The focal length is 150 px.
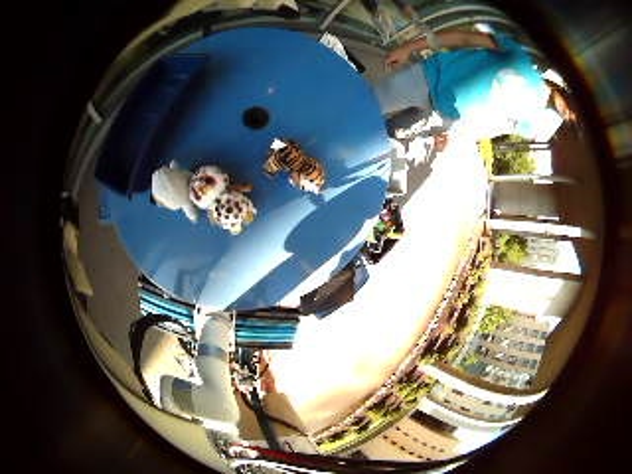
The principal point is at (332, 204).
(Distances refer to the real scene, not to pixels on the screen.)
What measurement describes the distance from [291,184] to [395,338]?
3236mm

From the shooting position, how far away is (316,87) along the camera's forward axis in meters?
0.410

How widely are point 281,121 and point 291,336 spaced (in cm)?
72.4

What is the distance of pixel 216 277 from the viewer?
1.019 feet

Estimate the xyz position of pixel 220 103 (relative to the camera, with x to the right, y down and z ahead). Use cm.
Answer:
(-29.7, -31.0, 27.7)

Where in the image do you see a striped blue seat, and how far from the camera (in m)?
(241, 324), 0.370 m

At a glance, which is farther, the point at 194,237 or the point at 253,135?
the point at 253,135

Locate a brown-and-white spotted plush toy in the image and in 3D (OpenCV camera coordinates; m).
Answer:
(228,208), at (-0.197, -0.019, 0.256)

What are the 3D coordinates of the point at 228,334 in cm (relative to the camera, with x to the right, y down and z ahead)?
(-31.3, 36.1, 32.0)

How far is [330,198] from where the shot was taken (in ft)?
1.516

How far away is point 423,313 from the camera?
8.723 ft

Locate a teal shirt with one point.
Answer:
[474,74]

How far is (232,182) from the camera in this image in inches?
12.70

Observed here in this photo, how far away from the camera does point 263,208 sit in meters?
0.366

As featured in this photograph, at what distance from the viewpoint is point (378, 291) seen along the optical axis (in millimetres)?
1811

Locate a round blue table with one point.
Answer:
[297, 89]

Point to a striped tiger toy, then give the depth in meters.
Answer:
(295, 164), 0.322 meters

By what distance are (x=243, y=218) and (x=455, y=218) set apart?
15.859 feet

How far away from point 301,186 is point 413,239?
2443mm

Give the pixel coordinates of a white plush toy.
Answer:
(172, 188)

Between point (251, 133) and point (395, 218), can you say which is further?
point (395, 218)

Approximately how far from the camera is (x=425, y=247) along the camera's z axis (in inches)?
98.61

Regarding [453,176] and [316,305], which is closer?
[316,305]
